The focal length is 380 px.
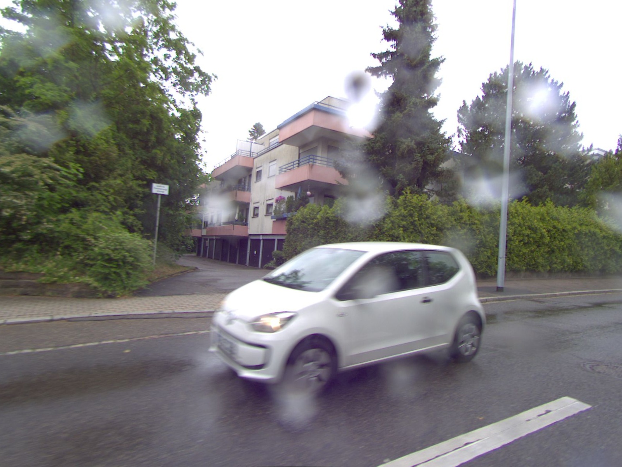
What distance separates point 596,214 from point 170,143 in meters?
21.7

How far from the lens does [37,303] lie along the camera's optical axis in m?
7.08

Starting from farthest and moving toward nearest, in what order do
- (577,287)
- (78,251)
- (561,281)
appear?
(561,281) > (577,287) > (78,251)

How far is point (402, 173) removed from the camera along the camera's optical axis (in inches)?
560

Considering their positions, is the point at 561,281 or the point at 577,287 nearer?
the point at 577,287

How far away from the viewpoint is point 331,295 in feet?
13.1

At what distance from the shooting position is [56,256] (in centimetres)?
827

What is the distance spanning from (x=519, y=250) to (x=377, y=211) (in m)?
7.86

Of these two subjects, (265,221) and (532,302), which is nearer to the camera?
(532,302)

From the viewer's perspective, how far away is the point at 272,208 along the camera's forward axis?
23204 mm

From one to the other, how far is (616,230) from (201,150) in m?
22.0

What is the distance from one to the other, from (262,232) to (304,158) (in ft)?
25.0

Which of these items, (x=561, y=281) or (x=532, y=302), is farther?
(x=561, y=281)

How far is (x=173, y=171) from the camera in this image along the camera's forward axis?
1387 centimetres

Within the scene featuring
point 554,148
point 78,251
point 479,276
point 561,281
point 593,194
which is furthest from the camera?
point 554,148

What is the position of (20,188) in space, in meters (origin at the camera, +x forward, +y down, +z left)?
(8.30, -0.96, 6.49)

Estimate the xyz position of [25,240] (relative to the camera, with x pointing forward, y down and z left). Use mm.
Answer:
(8313, 147, 6382)

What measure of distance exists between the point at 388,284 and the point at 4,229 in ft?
27.9

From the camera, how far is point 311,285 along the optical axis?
14.6 feet

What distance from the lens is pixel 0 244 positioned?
26.9ft

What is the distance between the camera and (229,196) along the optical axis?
104 feet

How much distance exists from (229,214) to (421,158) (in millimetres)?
23449

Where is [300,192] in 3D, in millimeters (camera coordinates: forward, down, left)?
(19936, -2040, 548)
